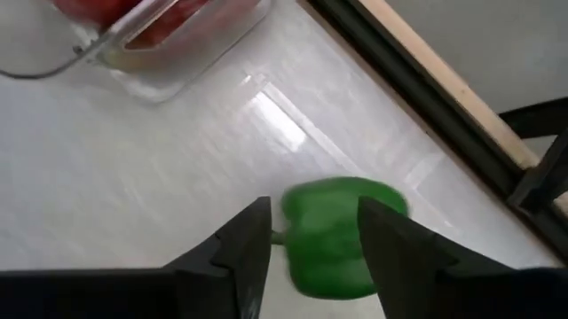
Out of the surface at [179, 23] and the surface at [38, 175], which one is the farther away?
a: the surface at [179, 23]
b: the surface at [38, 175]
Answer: b
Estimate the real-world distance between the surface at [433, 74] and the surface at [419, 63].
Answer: 15 millimeters
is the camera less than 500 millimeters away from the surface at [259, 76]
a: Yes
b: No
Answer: a
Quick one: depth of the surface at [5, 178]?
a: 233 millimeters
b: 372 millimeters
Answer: a
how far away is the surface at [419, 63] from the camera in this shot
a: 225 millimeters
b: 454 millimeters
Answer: a
